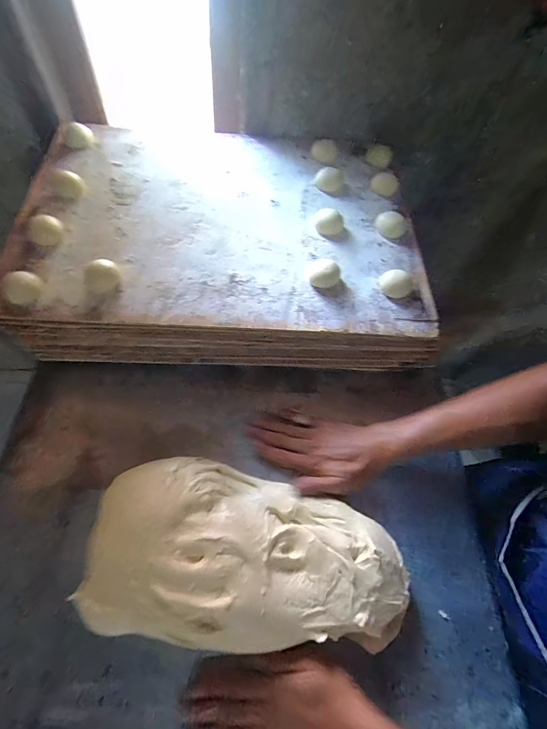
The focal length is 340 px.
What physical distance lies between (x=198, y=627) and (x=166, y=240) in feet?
1.618

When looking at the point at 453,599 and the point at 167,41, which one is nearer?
the point at 453,599

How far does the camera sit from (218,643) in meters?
0.339

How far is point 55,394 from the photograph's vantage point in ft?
1.600

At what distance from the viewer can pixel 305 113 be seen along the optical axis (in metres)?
0.642

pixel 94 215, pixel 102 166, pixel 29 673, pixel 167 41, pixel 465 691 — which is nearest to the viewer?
pixel 29 673

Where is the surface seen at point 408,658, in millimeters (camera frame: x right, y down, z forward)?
(149, 329, 393)

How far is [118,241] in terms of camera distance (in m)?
0.496

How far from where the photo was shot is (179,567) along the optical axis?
0.349m

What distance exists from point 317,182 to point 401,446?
453 mm

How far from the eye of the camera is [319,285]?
48.6 cm

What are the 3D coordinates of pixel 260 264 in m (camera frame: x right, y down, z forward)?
(-0.021, -0.149, 0.500)

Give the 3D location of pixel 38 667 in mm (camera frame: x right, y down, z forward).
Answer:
(-245, 314, 340)

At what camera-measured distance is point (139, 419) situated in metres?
0.473

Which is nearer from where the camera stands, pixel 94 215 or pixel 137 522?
pixel 137 522

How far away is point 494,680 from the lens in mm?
386

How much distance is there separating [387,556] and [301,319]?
299mm

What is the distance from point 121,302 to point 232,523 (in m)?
0.314

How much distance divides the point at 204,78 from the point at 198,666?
36.88 inches

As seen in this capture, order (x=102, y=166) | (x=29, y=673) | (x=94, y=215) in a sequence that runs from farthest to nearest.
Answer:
(x=102, y=166) → (x=94, y=215) → (x=29, y=673)

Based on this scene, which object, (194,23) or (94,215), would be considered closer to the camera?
(94,215)

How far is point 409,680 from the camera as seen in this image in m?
0.383

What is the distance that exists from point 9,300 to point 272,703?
0.542 metres
